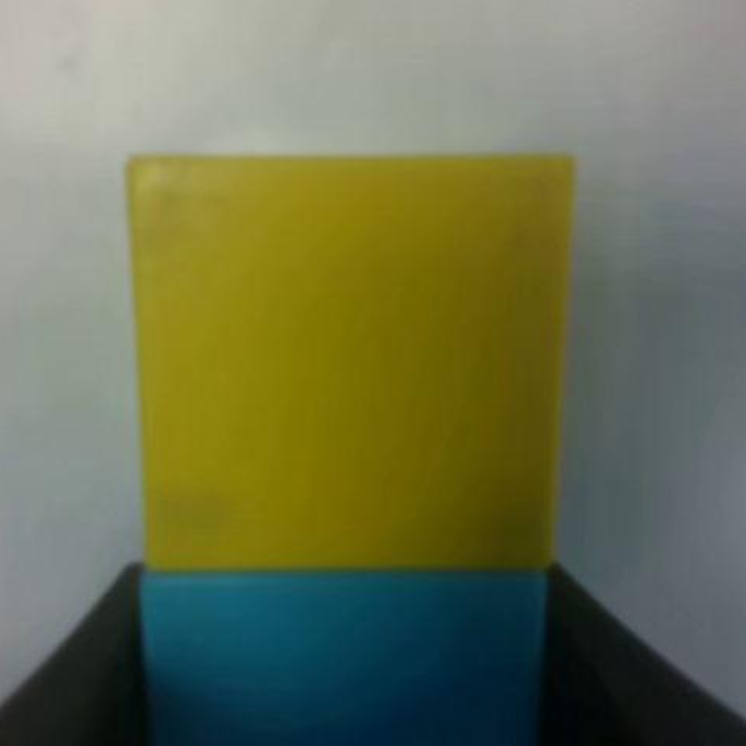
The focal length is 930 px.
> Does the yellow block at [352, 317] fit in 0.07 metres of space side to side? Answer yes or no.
Yes
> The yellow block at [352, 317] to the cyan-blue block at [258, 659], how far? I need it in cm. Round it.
4 centimetres
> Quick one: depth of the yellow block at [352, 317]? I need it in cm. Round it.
10 centimetres
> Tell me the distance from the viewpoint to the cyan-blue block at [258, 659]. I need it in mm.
102 millimetres
